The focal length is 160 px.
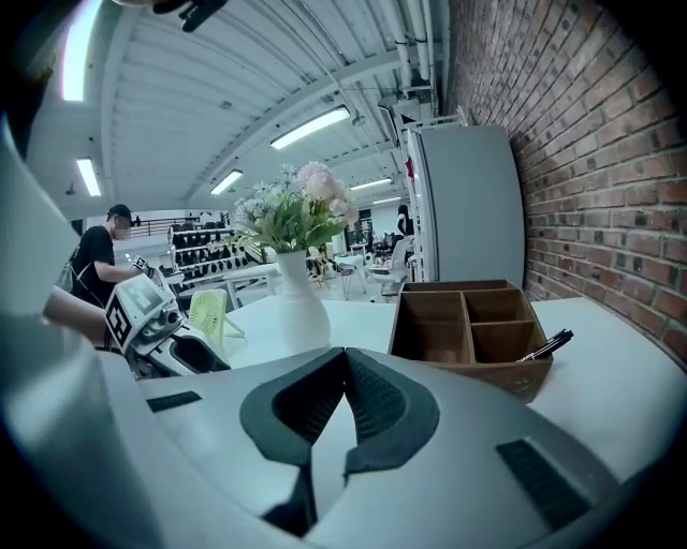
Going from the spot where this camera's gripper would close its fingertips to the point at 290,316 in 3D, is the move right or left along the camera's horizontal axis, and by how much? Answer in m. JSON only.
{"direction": "left", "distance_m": 0.092}

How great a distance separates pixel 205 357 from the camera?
7.38 inches

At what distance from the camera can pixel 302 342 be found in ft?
0.915

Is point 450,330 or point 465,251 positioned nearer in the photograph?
point 450,330

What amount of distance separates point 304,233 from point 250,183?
4.580 metres

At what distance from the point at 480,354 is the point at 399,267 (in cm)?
188.5

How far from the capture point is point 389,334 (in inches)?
13.09

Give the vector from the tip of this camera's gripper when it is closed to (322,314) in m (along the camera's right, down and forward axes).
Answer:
(-0.037, 0.033, 0.191)

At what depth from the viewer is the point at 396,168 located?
373.8 cm

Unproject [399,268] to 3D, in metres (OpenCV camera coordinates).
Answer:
(0.670, -0.006, 1.978)

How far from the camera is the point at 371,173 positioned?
391.9 centimetres

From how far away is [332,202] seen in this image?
24.1 cm

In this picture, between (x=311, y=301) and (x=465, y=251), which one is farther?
(x=465, y=251)

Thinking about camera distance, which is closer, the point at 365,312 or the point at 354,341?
the point at 354,341

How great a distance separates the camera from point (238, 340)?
363 millimetres

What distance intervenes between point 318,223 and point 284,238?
61mm

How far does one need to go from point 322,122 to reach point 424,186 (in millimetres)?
1790

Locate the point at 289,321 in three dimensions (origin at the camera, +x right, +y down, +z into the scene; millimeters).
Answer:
(-102, 94, 276)

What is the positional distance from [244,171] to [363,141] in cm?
258.6

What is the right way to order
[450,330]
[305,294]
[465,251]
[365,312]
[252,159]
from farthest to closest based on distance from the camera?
[252,159] → [465,251] → [365,312] → [305,294] → [450,330]

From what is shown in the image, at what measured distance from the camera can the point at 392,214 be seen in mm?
3991

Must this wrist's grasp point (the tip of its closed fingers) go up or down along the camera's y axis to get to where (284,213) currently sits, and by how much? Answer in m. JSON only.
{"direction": "up", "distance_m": 0.145}

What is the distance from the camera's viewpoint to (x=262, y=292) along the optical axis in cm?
169.6

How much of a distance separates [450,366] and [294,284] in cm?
25.6

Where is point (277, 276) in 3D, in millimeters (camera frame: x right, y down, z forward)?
(-739, 76, 1673)

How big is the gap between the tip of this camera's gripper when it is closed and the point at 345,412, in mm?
146

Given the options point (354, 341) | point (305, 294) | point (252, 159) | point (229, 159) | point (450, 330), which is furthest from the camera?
point (252, 159)
